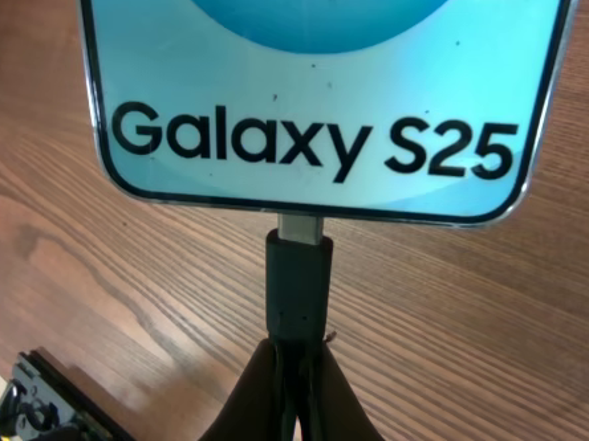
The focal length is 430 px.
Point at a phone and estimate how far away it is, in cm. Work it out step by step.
Position in the image: (315, 89)
Edge pixels: (89, 94), (551, 94)
Apparent size = 551 - 89 = 462 px
Actual size ~ 7.0 cm
Distance from the camera = focal length * actual size / apparent size = 430 * 7.0 / 462 = 6.5 cm
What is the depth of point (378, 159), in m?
0.066
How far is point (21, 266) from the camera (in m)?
0.525
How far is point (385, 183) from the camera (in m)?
0.068
